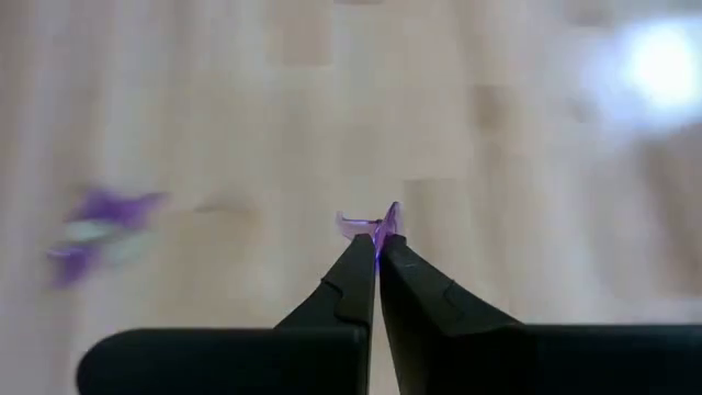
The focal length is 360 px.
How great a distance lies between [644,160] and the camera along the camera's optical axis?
23.0 cm

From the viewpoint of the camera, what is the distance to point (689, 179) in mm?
229

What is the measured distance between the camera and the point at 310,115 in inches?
8.55

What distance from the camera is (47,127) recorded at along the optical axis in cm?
20.0

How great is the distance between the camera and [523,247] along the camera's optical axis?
206 millimetres

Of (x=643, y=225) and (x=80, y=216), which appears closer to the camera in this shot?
(x=80, y=216)

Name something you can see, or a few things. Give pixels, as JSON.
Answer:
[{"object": "single purple trinket", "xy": [371, 226]}]

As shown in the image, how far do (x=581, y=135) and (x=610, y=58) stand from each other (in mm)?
69

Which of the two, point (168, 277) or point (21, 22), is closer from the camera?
point (168, 277)

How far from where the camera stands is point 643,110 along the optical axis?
0.24m

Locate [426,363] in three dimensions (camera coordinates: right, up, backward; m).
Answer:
(0.014, -0.031, -0.065)

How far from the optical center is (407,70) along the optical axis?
23.2cm

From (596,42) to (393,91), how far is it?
0.16m

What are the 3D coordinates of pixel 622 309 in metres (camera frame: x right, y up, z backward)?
(0.157, -0.066, -0.202)

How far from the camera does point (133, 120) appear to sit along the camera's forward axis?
0.677 feet

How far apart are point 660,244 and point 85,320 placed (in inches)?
12.81

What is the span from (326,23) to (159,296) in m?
0.19
